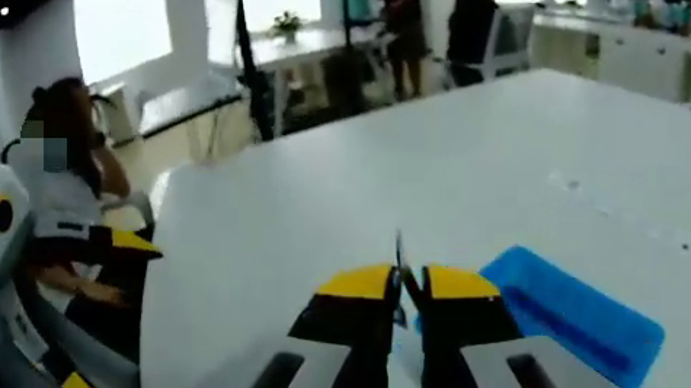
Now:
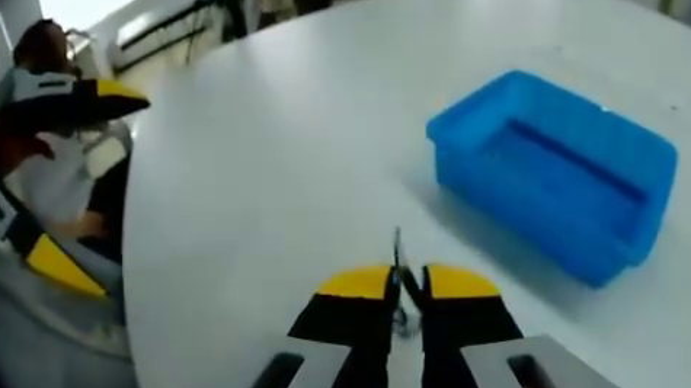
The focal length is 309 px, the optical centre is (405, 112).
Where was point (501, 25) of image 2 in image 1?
[520, 149]
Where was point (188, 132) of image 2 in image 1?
[206, 246]
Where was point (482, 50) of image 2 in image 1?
[497, 185]
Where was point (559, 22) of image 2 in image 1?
[580, 140]
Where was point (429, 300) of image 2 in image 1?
on the gripper
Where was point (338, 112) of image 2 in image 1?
[347, 256]
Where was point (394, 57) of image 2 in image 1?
[409, 192]
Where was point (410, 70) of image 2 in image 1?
[423, 210]
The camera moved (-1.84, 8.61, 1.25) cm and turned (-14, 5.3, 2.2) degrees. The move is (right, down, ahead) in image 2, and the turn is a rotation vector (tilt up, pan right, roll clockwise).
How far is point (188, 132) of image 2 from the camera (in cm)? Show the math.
Match in image 1: (206, 246)
Lens distortion: too large to triangulate
Depth ≈ 32.2 cm
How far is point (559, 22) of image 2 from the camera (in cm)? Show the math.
Match in image 1: (580, 140)
Lens distortion: too large to triangulate
Depth ≈ 52.9 cm
